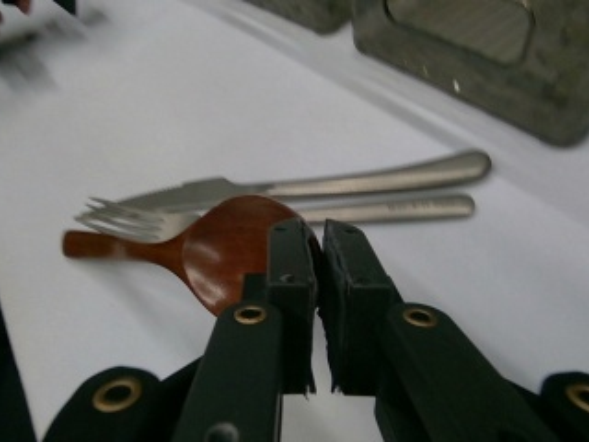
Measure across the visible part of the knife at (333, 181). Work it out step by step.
Real span ≈ 20.0 cm
Endpoints: (122, 204), (490, 165)
Apparent span = √((490 − 122)² + (204 − 165)²) = 370 px
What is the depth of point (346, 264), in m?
0.082
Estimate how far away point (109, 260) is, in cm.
21.5
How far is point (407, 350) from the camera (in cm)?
6.1
